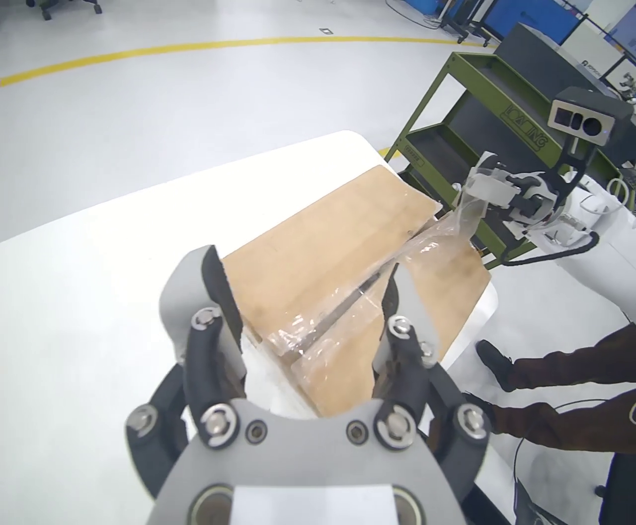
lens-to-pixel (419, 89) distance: 2230 millimeters.
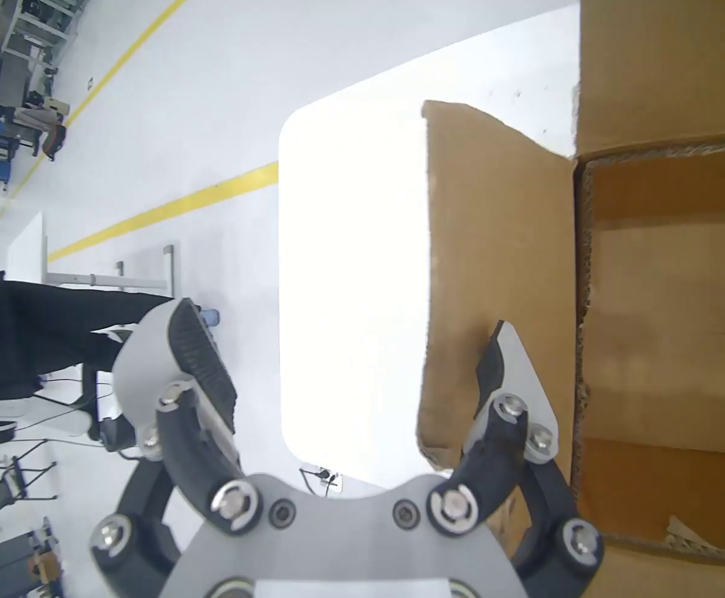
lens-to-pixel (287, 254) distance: 496 millimeters.
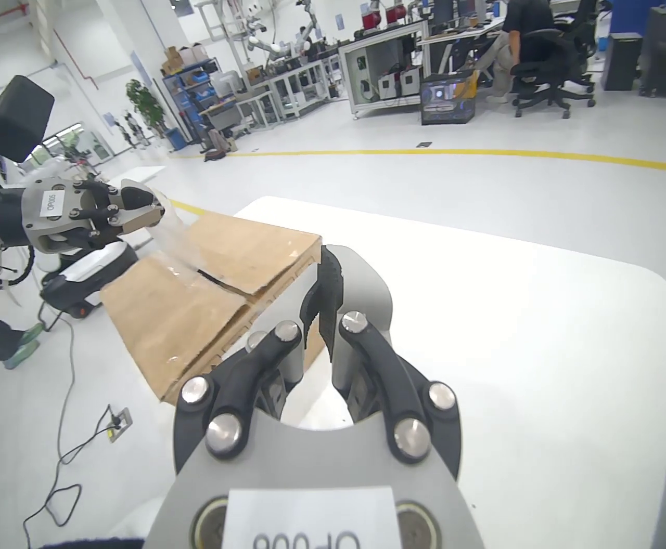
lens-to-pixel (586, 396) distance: 240 millimeters.
